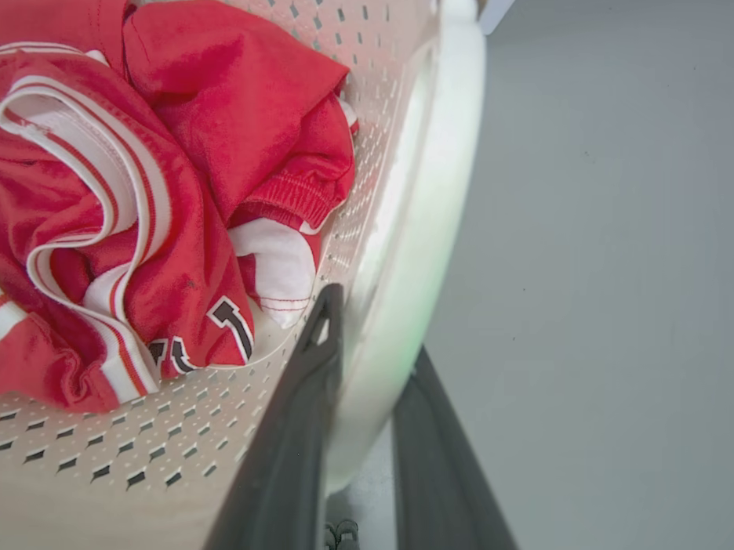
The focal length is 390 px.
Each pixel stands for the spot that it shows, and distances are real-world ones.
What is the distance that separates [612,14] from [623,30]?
0.023m

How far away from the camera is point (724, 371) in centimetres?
44.2

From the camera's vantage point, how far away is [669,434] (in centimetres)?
43.3

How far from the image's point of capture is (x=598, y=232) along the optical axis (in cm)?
44.2

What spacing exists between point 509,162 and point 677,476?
39.8 centimetres

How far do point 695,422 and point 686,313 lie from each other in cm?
12.3

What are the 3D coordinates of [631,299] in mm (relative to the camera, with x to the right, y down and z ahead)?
(298, 28, 442)

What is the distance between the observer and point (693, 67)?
1.502 ft

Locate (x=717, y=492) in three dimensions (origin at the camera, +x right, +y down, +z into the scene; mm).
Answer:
(397, 246, 431)

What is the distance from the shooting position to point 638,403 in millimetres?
434

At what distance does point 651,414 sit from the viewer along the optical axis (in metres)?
0.433

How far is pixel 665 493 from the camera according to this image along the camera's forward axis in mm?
426

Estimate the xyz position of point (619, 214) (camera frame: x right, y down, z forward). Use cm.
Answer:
(28.5, -6.9, 44.5)

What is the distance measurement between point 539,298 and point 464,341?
0.100 meters

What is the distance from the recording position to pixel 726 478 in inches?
17.05

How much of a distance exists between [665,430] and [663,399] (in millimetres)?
35

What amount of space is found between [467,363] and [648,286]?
9.10 inches

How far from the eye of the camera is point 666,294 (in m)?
0.445
